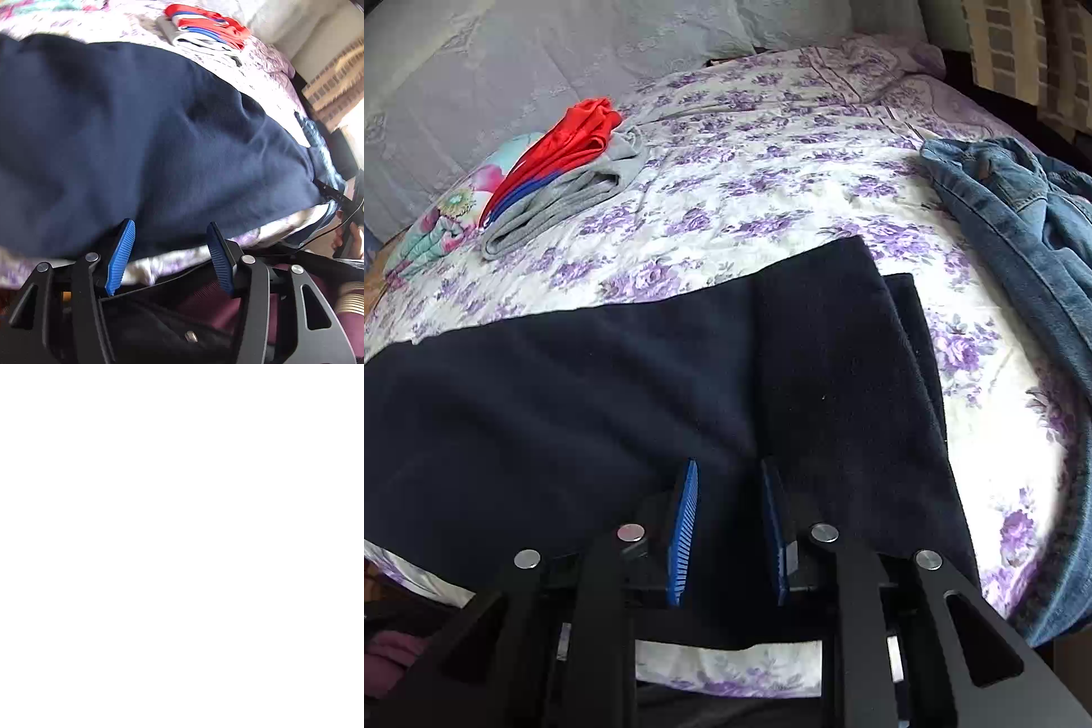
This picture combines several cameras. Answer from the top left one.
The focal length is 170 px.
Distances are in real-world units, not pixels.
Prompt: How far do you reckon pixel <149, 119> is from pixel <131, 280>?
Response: roughly 14.2 centimeters

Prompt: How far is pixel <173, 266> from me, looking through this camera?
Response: roughly 14.3 centimeters

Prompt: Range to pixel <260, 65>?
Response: roughly 66.3 centimeters

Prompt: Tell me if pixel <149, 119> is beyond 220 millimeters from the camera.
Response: no

